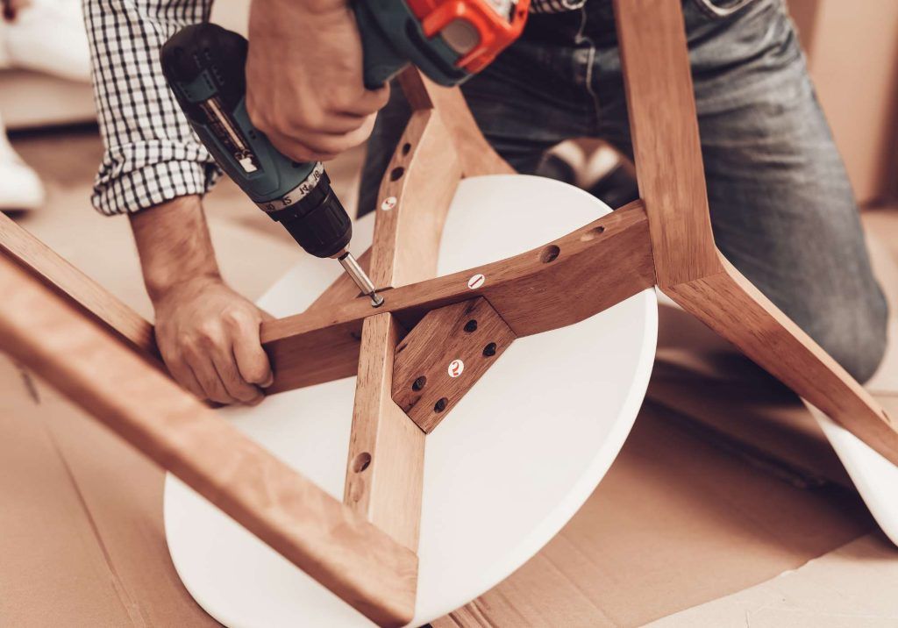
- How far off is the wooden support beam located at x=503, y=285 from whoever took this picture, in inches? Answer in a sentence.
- Along the camera's viewing axis, the wooden support beam located at x=503, y=285 is 31.8 in out.
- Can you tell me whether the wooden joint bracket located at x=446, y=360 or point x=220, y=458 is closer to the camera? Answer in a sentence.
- Between the wooden joint bracket located at x=446, y=360 and point x=220, y=458, the lens is nearest to point x=220, y=458.
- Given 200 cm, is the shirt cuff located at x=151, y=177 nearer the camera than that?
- Yes
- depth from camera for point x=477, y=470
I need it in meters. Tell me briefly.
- Measured from the camera, point x=477, y=470 is 0.795 m away.
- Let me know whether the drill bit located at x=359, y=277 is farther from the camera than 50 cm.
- Yes
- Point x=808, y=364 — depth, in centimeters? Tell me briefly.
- The distance from the camera to point x=808, y=364 is 84.0 cm.
